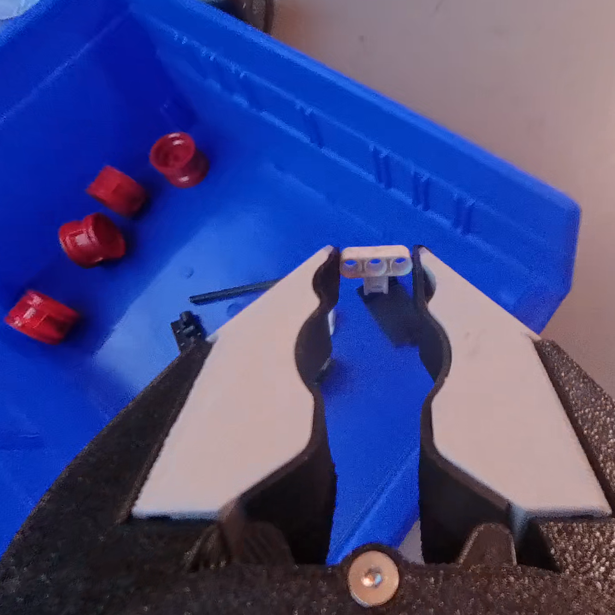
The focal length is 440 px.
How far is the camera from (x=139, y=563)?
0.206 feet

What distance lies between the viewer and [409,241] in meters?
0.24

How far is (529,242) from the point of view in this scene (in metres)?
0.16

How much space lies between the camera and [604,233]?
0.745 feet

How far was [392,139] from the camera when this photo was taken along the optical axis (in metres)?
0.18

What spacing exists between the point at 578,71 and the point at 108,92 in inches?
11.90

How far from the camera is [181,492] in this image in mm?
71

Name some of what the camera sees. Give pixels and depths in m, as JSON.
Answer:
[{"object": "blue bin", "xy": [428, 167], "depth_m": 0.178}]

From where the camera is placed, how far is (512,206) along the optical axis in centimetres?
15.6

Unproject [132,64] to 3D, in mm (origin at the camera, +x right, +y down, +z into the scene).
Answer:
(-101, -150, 292)

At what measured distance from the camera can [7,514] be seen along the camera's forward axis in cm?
18.1

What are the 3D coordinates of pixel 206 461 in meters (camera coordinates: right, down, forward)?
(-0.015, 0.024, 0.074)

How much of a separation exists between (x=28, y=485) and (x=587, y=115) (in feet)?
1.16

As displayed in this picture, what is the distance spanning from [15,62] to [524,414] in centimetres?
30.2
